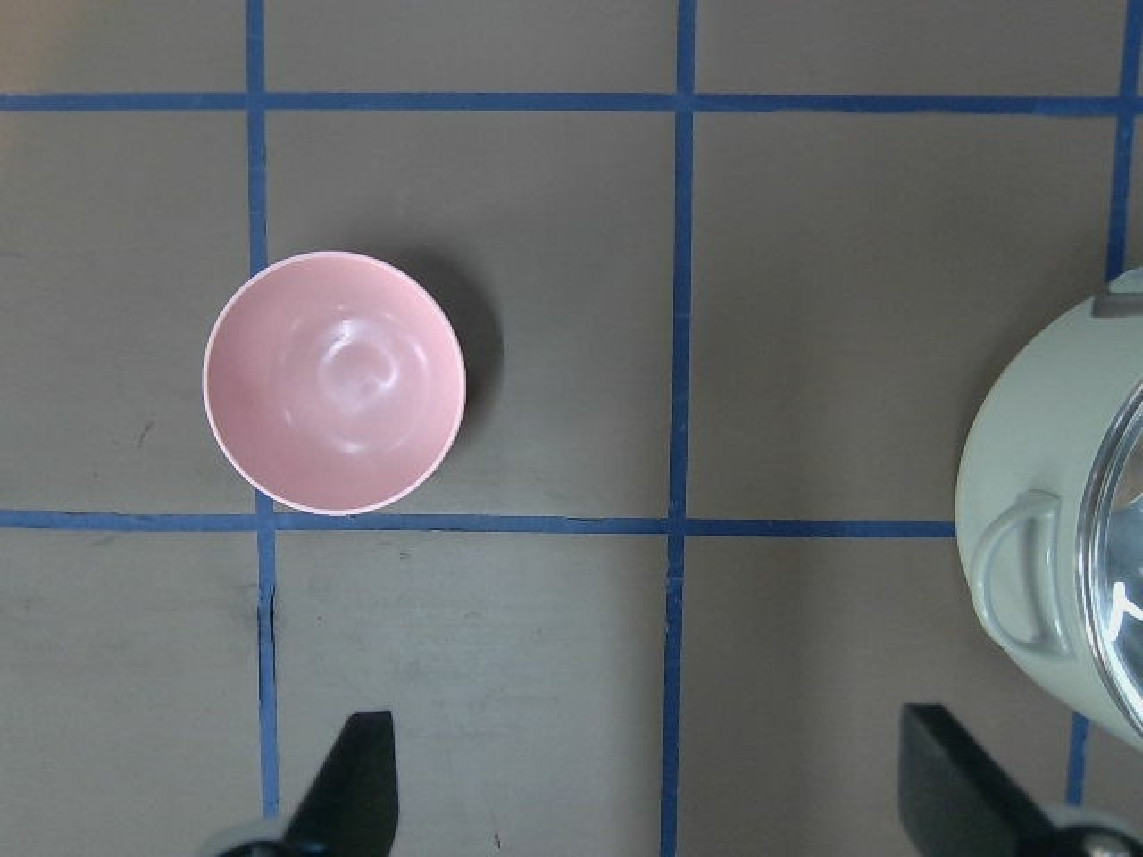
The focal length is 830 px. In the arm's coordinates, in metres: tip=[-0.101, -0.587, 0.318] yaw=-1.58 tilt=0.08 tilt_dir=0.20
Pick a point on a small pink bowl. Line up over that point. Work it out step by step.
Small pink bowl: at (331, 365)
Spot straight below the gripper: (612, 510)
Gap right in the image ≈ -0.157 m
Gap up in the image ≈ 0.087 m
Image right, in the arm's axes = (cos(yaw), sin(yaw)) = (cos(-1.58), sin(-1.58)) = (-0.009, -1.000)
Image up, in the arm's axes = (-sin(yaw), cos(yaw)) = (1.000, -0.009)
Move = gap right · image right + gap up · image up = -0.157 · (-0.009, -1.000) + 0.087 · (1.000, -0.009) = (0.088, 0.156) m
Target = tip + move = (-0.101, -0.587) + (0.088, 0.156) = (-0.013, -0.431) m
Distance to move = √(0.088² + 0.156²) = 0.179 m
Already lined up (within 0.02 m)? 0.179 ≥ 0.02, so no
